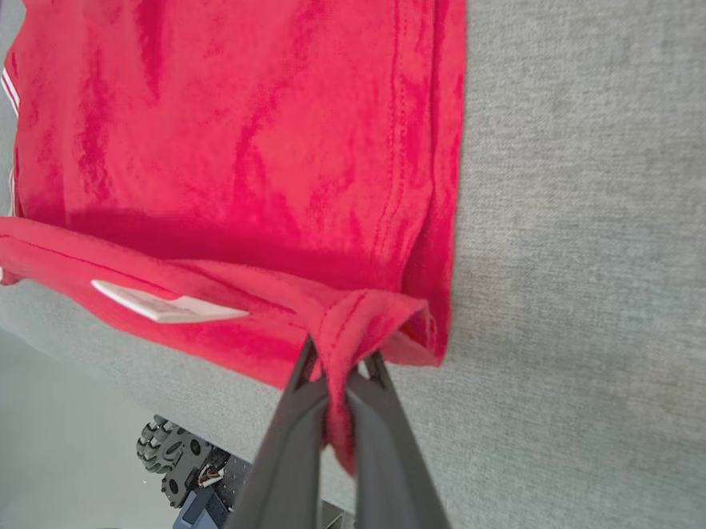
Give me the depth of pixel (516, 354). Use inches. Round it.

5 inches

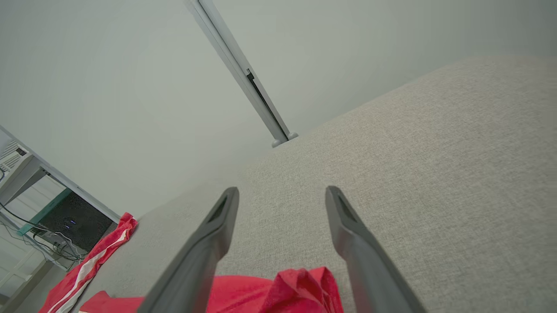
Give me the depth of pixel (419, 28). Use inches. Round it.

22 inches

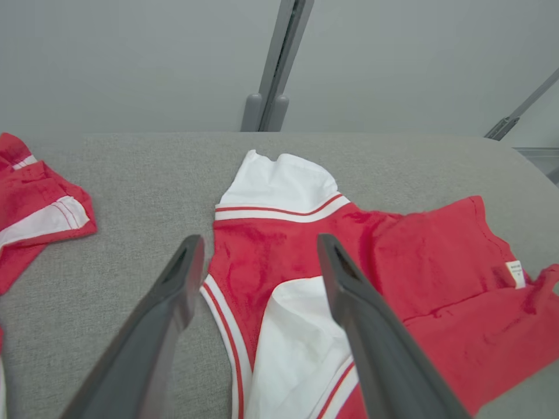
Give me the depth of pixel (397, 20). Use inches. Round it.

25 inches

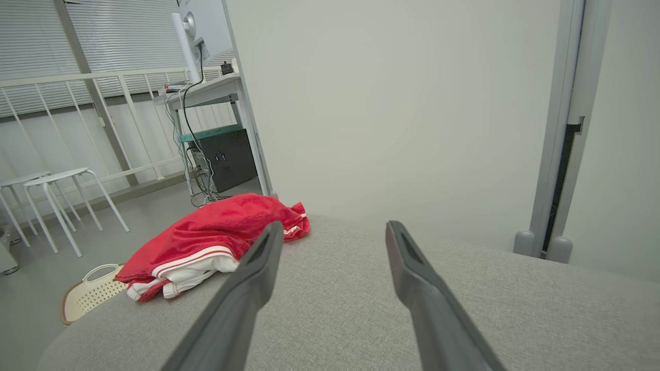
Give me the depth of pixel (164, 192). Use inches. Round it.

103 inches

